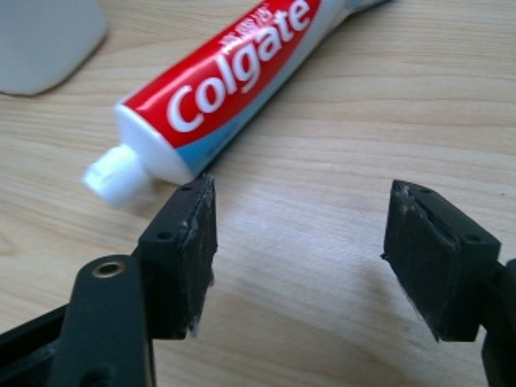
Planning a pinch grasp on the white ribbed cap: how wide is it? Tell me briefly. A gripper closing on the white ribbed cap needs an opening of about 1.7 centimeters.
